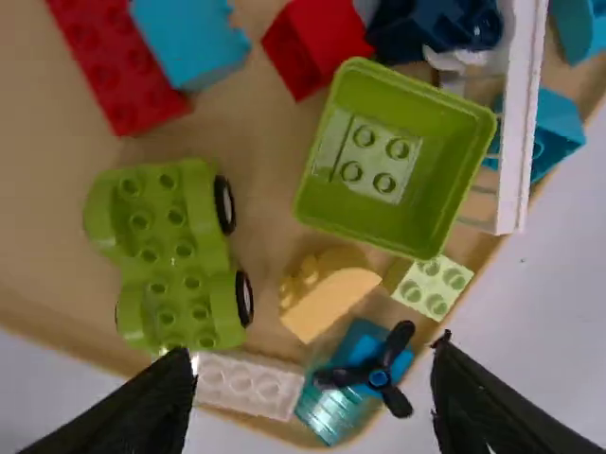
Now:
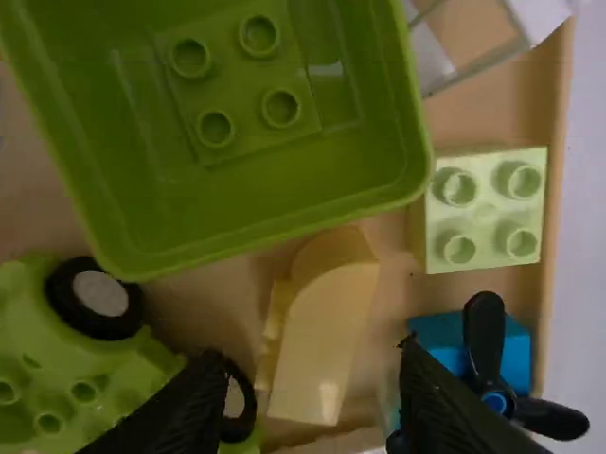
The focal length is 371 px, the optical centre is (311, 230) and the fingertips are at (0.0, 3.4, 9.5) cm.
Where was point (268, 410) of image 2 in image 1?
[280, 318]
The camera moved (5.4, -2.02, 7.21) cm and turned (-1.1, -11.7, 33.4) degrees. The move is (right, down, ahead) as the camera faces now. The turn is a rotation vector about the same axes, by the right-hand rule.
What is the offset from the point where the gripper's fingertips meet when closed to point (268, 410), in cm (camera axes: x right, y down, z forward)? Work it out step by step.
Match in image 1: (280, 318)
Lens distortion: small
Corrected for the turn = (280, 318) rotated by (1.1, 11.7, -33.4) degrees = (404, 293)
Shift in x = 404 − 268 = 136 px
Pixels from centre = 404 − 311 = 93 px
Depth = (focal length × move right − pixels from centre × move ahead) ÷ shift = (371 × 5.4 − 93 × 7.21) ÷ 136 = (2003.4 − 670.53) ÷ 136 = 1332.87 ÷ 136 = 9.8 cm
Right of the camera = (x − centre x) × depth ÷ focal length = (268 − 311) × 9.8 ÷ 371 = -1.1 cm
Down from the camera = (y − centre y) × depth ÷ focal length = (410 − 230) × 9.8 ÷ 371 = 4.8 cm
Offset = (right, down, depth) − fingertips = (-1.1, 4.8, 9.8) − (0.0, 3.4, 9.5) = (-1.1, 1.4, 0.3) cm
Between the fingers? maybe
